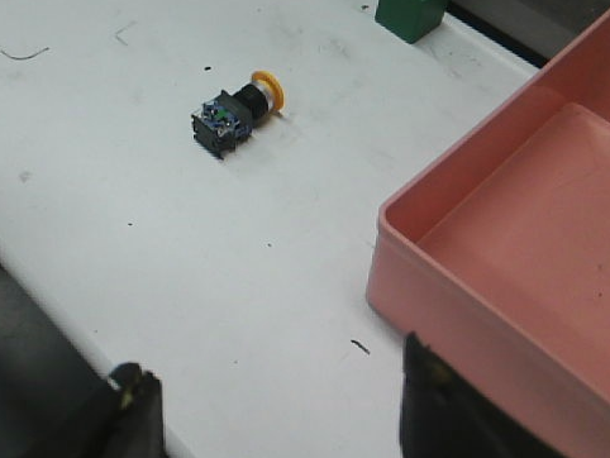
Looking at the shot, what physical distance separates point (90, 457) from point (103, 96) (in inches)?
19.97

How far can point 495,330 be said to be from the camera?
35.7 centimetres

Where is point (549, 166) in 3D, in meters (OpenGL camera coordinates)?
(0.206, 0.053, -0.544)

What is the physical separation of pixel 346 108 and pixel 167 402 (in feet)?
1.00

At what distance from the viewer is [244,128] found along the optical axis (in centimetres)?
51.6

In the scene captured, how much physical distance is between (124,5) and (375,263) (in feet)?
1.26

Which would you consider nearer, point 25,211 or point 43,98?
point 25,211

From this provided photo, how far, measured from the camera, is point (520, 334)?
0.34 m

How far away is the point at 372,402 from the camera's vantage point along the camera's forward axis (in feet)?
1.38

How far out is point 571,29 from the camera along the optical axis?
1.875 feet

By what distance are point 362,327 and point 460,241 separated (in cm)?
10.8

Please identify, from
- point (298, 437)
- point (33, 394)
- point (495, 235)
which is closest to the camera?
point (298, 437)

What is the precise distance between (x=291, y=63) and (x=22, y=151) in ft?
0.83

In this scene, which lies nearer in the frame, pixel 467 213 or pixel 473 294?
pixel 473 294

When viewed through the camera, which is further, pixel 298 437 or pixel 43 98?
pixel 43 98

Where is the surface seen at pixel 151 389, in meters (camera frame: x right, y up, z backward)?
(-0.026, -0.027, -0.104)

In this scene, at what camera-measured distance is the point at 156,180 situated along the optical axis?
499 mm

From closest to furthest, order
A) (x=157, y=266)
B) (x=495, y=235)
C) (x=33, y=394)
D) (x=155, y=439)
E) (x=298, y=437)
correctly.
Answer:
(x=155, y=439)
(x=298, y=437)
(x=157, y=266)
(x=495, y=235)
(x=33, y=394)

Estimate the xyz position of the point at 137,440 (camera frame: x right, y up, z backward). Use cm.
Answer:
(-2.6, -3.3, -9.6)

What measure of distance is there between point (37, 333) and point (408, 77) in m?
0.91

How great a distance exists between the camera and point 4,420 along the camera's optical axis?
107.9 cm

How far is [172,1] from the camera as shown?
24.38 inches

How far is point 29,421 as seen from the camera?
1.08 metres
